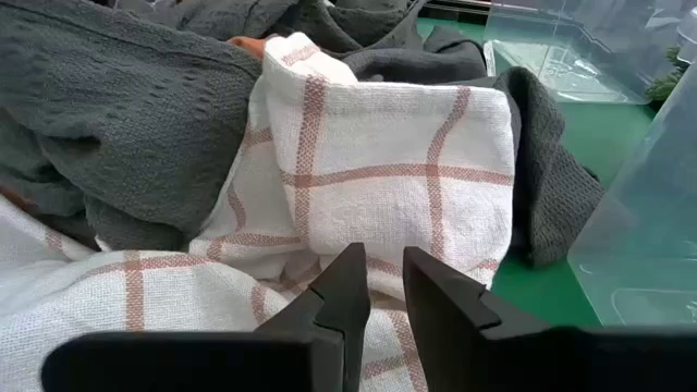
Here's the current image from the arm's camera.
1. does the spot at pixel (220, 160) sit further than 8.3 centimetres away from the lens
(Y/N)
Y
2. does the spot at pixel (377, 120) exceed 30 centimetres in distance from the camera
(Y/N)
N
3. Distance of the spot at pixel (156, 243) from the lens, in cm? Reply in plain English.
The camera is 16.7 centimetres from the spot at pixel (156, 243).
4. Which is the far one, the spot at pixel (443, 366) or the spot at pixel (274, 229)? Reply in plain English.
the spot at pixel (274, 229)
5. At what distance from the camera does the spot at pixel (237, 206) appear, in cm? Reply in plain English.
About 18.5 centimetres from the camera.
6. Where along the depth axis is the spot at pixel (9, 185), counting from the camera, in cm? Reply in plain English.
That's 16.4 centimetres.
7. How far apart, point to point, are the spot at pixel (274, 229) and the spot at pixel (443, 366), in cm? Reply in plain English.
Looks like 11.3 centimetres.
